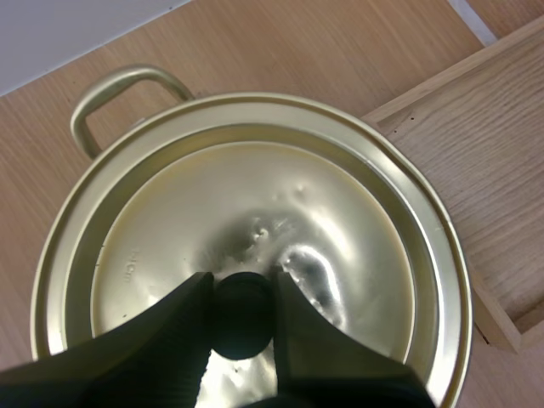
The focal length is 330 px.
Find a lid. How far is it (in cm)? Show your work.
Pixel: (227, 184)
Endpoints: (61, 214), (463, 262)
Apparent size = sqrt((463 - 61)^2 + (262 - 214)^2) = 405 px
Actual size: about 16.4 cm
Distance from the camera = focal length * actual size / apparent size = 330 * 16.4 / 405 = 13.4 cm
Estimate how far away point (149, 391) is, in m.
0.073
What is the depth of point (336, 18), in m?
0.242
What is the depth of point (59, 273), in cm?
13.2
